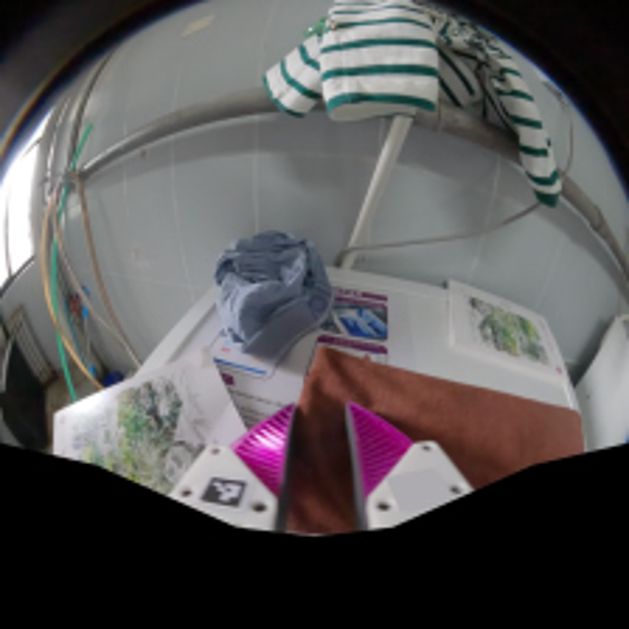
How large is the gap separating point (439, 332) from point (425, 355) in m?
0.053

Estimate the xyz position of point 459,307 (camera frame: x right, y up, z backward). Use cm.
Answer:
(21.1, 0.9, -31.5)

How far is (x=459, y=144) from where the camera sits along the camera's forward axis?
25.2 cm

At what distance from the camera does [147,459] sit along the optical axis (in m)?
0.130

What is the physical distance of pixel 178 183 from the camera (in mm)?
396

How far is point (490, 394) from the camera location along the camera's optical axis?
186 millimetres

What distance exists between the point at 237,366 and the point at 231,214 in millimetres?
314

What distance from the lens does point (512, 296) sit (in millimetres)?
365

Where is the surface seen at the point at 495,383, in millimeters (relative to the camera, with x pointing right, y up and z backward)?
(212, -81, -220)

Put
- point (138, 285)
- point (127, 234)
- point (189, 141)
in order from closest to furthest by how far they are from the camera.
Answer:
point (189, 141) < point (127, 234) < point (138, 285)

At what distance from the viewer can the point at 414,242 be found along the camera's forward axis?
310mm

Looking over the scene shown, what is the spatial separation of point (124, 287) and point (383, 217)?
2.588 ft

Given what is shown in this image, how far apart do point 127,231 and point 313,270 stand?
561 mm

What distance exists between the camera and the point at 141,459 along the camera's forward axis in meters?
0.128

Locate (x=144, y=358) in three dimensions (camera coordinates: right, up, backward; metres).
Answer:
(-0.740, -0.192, -0.866)

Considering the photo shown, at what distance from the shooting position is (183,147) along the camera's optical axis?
345 millimetres

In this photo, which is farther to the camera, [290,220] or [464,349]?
[290,220]

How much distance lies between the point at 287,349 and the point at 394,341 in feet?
0.399

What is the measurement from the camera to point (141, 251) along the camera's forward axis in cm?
52.3

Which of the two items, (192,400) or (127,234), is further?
(127,234)

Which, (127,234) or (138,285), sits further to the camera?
(138,285)

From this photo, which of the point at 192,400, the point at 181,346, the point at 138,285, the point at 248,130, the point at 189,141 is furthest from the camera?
the point at 138,285

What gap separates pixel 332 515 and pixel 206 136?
543mm
